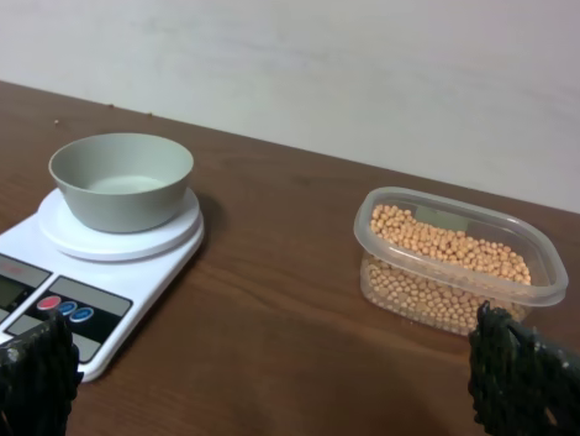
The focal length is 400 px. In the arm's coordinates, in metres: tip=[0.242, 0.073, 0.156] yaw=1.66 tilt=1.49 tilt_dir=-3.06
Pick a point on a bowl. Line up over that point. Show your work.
Bowl: pixel (120, 172)
Where the gripper would land: below the picture
Gap right in the picture ≈ -0.138 m
Gap up in the picture ≈ 0.294 m
Picture right, in the arm's axes = (cos(yaw), sin(yaw)) = (cos(1.66), sin(1.66)) = (-0.089, 0.996)
Picture up, in the arm's axes = (-sin(yaw), cos(yaw)) = (-0.996, -0.089)
Move = gap right × picture right + gap up × picture up = -0.138 × (-0.089, 0.996) + 0.294 × (-0.996, -0.089) = (-0.281, -0.164) m
Goal = tip + move = (0.242, 0.073) + (-0.281, -0.164) = (-0.039, -0.091) m
Distance to move = √((-0.281)² + (-0.164)²) = 0.325 m
Lined up before the move (within 0.02 m)? 0.325 ≥ 0.02, so no
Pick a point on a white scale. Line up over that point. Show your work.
White scale: pixel (74, 269)
Where the gripper would land: below the picture
Gap right in the picture ≈ -0.140 m
Gap up in the picture ≈ 0.182 m
Picture right, in the arm's axes = (cos(yaw), sin(yaw)) = (cos(1.66), sin(1.66)) = (-0.089, 0.996)
Picture up, in the arm's axes = (-sin(yaw), cos(yaw)) = (-0.996, -0.089)
Move = gap right × picture right + gap up × picture up = -0.140 × (-0.089, 0.996) + 0.182 × (-0.996, -0.089) = (-0.169, -0.156) m
Goal = tip + move = (0.242, 0.073) + (-0.169, -0.156) = (0.073, -0.083) m
Distance to move = √((-0.169)² + (-0.156)²) = 0.230 m
Lined up before the move (within 0.02 m)? 0.230 ≥ 0.02, so no
